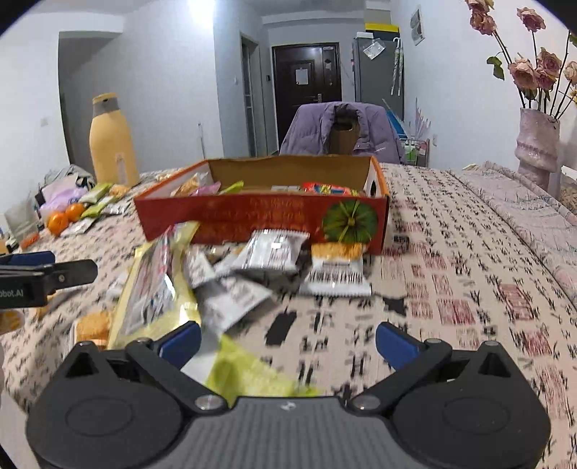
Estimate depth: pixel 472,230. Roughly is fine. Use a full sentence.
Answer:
Seen from the camera, pixel 472,230 lies at a depth of 33 centimetres.
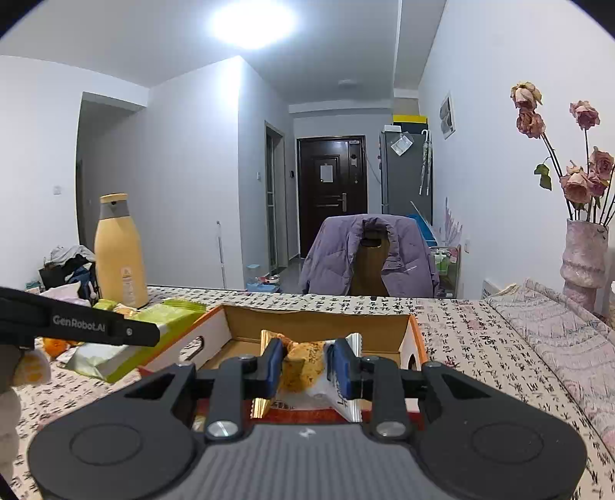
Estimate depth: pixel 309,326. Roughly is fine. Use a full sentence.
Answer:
Seen from the camera, pixel 309,326 lies at a depth of 47 centimetres.
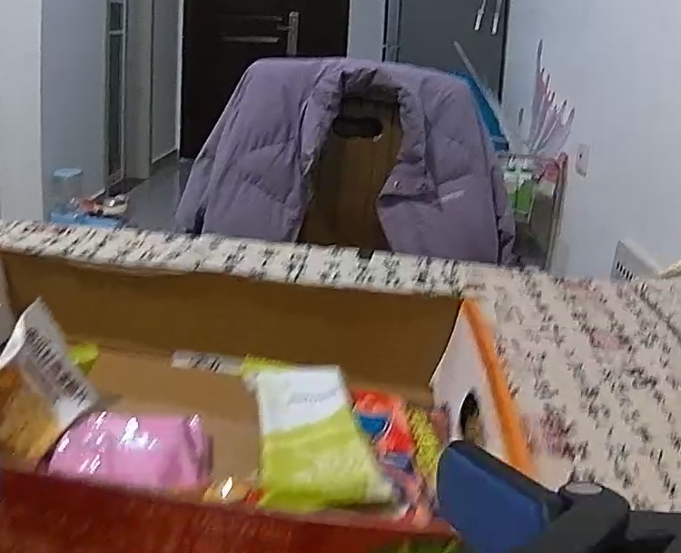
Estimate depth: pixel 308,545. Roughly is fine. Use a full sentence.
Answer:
Seen from the camera, pixel 308,545 lies at a depth of 22 centimetres.
